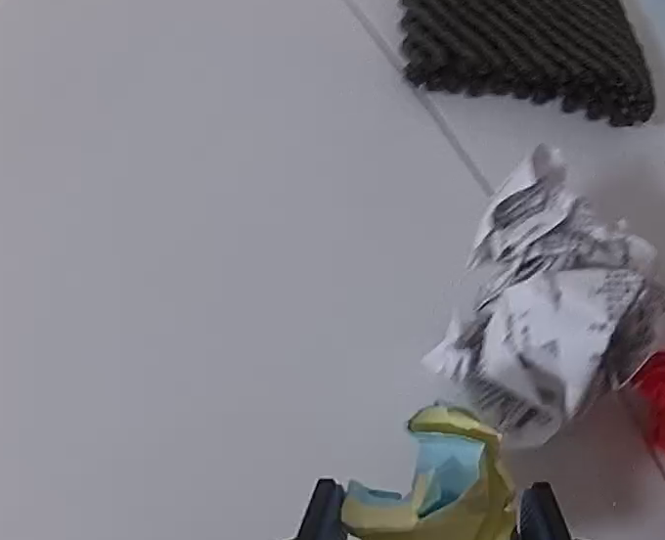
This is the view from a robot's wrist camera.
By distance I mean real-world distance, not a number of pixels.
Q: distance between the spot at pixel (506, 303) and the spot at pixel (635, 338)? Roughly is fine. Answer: As the crow flies, the spot at pixel (506, 303) to the spot at pixel (635, 338) is 4 cm.
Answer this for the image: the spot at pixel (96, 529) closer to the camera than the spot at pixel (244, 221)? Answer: Yep.
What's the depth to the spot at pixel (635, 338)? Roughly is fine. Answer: The distance between the lens and the spot at pixel (635, 338) is 14 cm.
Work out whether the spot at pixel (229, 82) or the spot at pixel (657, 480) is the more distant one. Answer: Comparing the spot at pixel (657, 480) and the spot at pixel (229, 82), the more distant object is the spot at pixel (229, 82).
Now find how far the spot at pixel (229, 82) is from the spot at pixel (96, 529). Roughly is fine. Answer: The spot at pixel (96, 529) and the spot at pixel (229, 82) sit about 16 cm from each other.
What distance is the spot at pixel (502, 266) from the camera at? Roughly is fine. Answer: The spot at pixel (502, 266) has a depth from the camera of 15 cm.
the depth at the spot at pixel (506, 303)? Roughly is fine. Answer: The depth at the spot at pixel (506, 303) is 14 cm.
